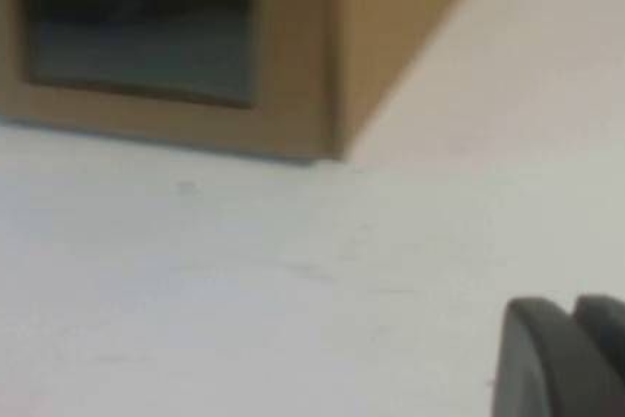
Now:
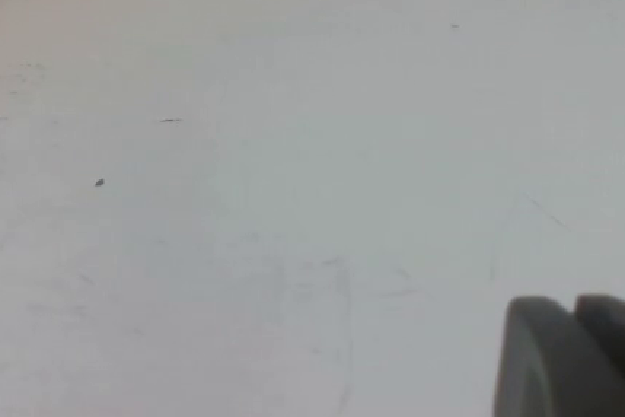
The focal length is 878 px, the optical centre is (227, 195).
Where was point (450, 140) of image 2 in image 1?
out of view
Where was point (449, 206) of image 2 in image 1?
out of view
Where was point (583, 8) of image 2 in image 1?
out of view
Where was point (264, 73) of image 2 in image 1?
out of view
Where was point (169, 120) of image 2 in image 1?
hidden
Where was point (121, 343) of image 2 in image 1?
out of view
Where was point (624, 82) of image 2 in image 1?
out of view
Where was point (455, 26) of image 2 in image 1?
out of view
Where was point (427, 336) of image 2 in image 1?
out of view
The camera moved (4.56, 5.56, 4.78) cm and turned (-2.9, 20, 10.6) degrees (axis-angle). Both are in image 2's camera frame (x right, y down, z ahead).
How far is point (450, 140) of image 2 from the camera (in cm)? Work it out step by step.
Match in image 1: out of view, so can't triangulate
Depth ≈ 35.7 cm
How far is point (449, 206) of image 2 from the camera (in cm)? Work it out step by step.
Match in image 1: out of view, so can't triangulate
Depth ≈ 32.7 cm
